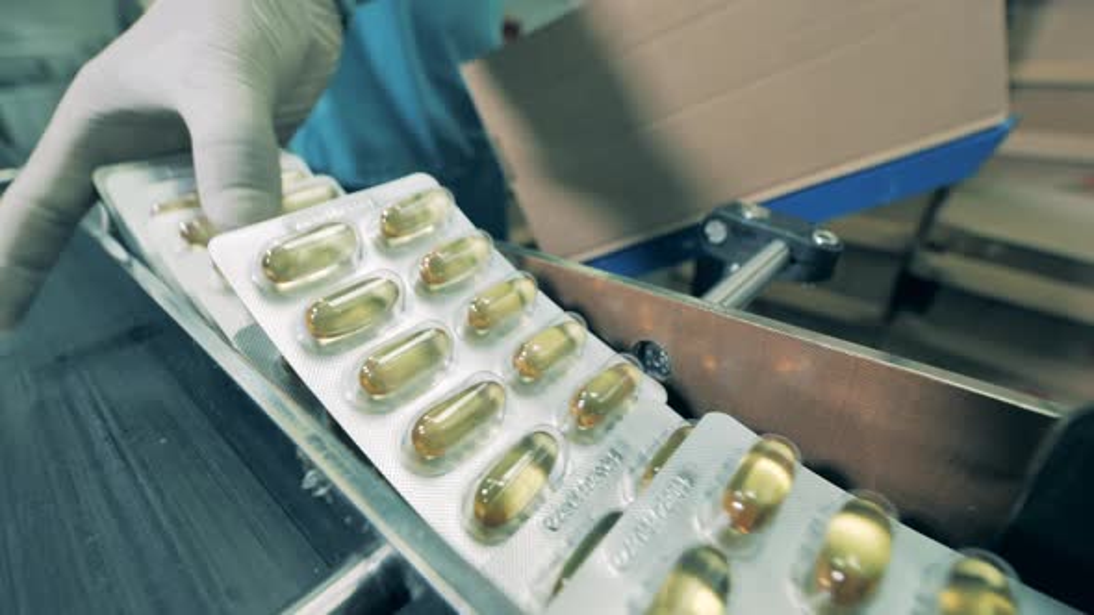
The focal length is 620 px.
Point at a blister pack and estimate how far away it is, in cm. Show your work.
Position in the image: (451, 373)
Edge pixels: (269, 221), (614, 510)
Apparent size = sqrt((614 - 269)^2 + (510 - 221)^2) = 450 px
Physical size ≈ 9.4 cm
Depth = focal length * physical size / apparent size = 620 * 9.4 / 450 = 13.0 cm
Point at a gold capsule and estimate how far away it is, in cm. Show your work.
Position in the image: (514, 486)
Edge pixels: (477, 534), (551, 436)
Apparent size = sqrt((551 - 477)^2 + (534 - 436)^2) = 123 px
Physical size ≈ 2.2 cm
Depth = focal length * physical size / apparent size = 620 * 2.2 / 123 = 11.1 cm
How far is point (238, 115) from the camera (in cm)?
16.7
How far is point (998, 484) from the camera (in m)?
0.11
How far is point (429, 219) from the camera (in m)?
0.16
